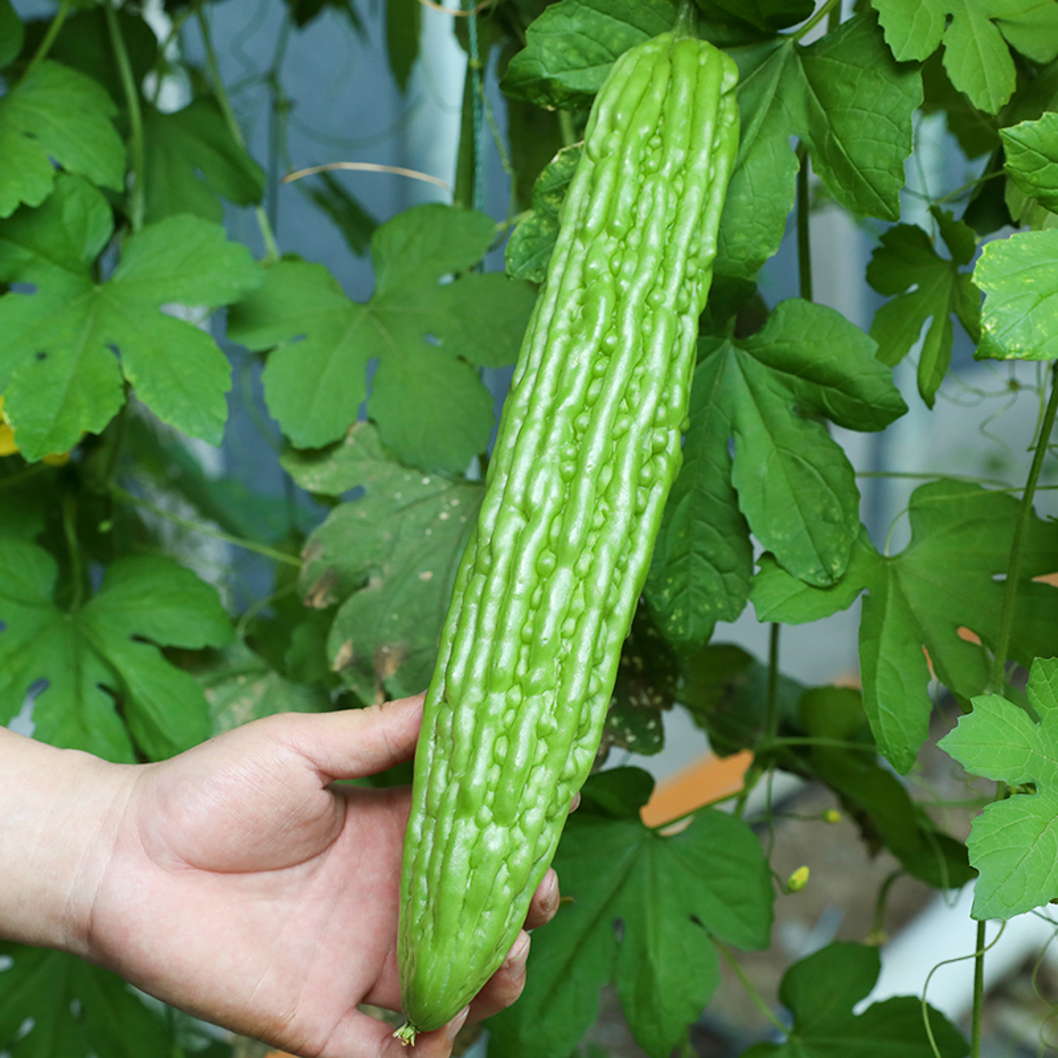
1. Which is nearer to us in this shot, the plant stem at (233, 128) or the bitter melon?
The bitter melon
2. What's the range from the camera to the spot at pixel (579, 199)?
16.1 inches
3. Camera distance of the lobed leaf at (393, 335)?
21.0 inches
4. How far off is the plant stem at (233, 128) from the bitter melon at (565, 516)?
11.3 inches
